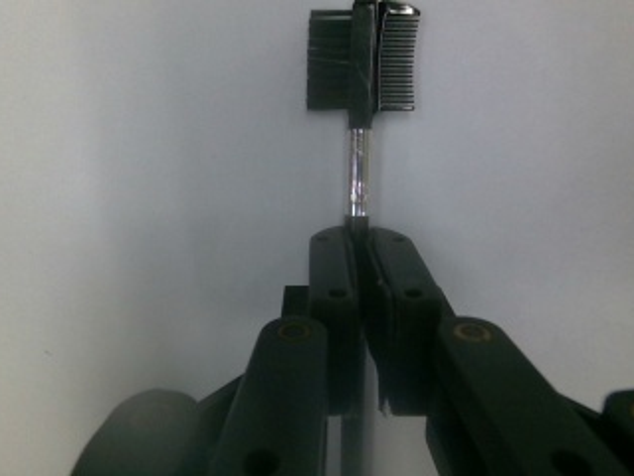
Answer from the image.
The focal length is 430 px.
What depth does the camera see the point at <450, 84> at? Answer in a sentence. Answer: It's about 10.1 cm away.
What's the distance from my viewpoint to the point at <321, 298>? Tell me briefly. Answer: 6.9 cm from the camera.
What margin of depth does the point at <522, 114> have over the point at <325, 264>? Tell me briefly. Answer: Around 2.2 cm, I think.
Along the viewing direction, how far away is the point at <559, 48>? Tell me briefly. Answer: Roughly 9.8 cm.
